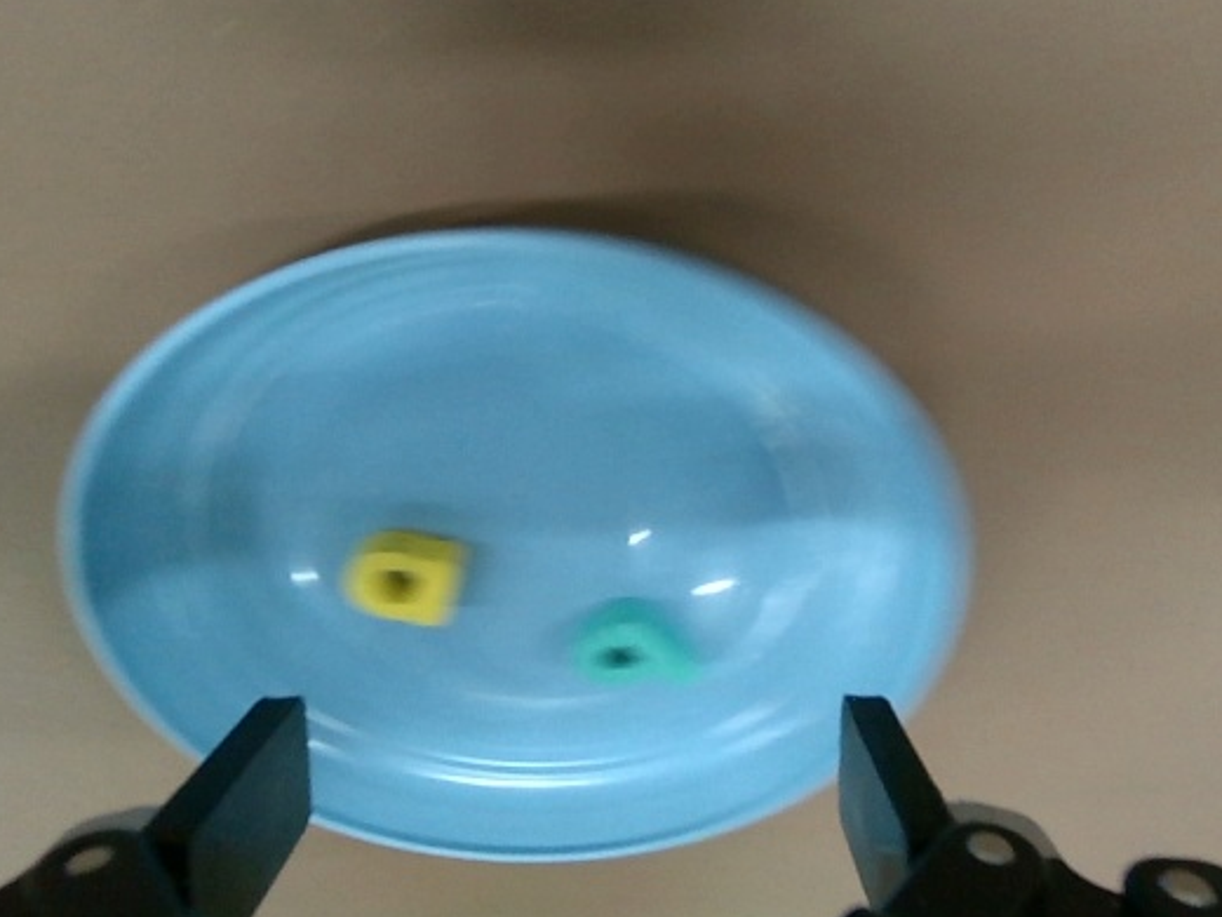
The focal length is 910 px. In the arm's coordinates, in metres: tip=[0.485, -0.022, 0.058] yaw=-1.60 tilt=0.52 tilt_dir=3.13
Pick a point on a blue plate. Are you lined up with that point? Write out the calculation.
Blue plate: at (687, 513)
Spot straight below the gripper: (585, 488)
Error right in the image ≈ 0.024 m
Error up in the image ≈ -0.008 m
Image right, in the arm's axes = (cos(yaw), sin(yaw)) = (cos(-1.60), sin(-1.60)) = (-0.029, -1.000)
Image up, in the arm's axes = (-sin(yaw), cos(yaw)) = (1.000, -0.029)
Move = error right × image right + error up × image up = 0.024 × (-0.029, -1.000) + (-0.008) × (1.000, -0.029) = (-0.009, -0.024) m
Goal = tip + move = (0.485, -0.022) + (-0.009, -0.024) = (0.476, -0.046) m
Length of the move = √((-0.009)² + (-0.024)²) = 0.026 m
Lined up (within 0.02 m)? 0.026 ≥ 0.02, so no
